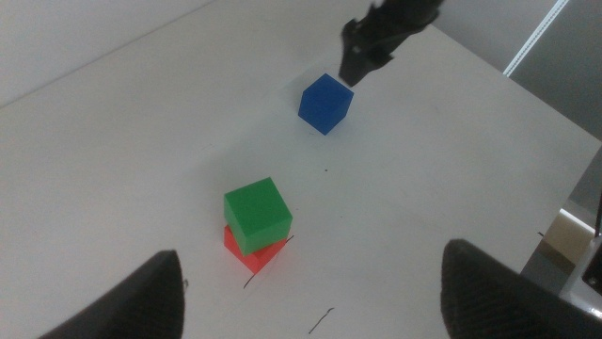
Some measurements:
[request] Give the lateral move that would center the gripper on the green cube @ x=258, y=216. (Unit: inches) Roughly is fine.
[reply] Left by 2 in.
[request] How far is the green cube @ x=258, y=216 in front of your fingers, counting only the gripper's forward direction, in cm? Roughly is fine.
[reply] 26 cm.
